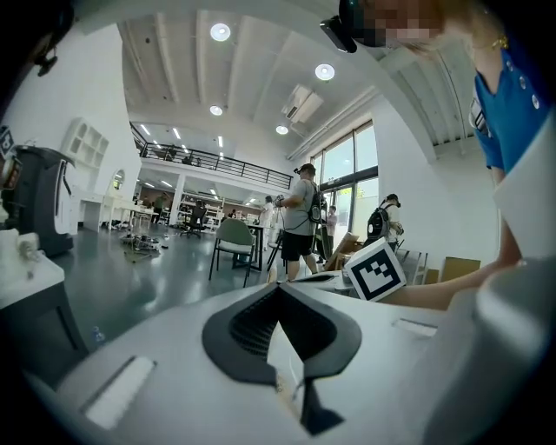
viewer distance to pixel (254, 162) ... 20.6 feet
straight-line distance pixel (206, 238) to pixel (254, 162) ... 14.2 feet
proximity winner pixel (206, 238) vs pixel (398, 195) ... pixel (398, 195)
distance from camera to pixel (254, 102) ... 15.5 feet
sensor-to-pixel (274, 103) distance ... 14.8 feet
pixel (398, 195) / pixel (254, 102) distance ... 21.2 feet
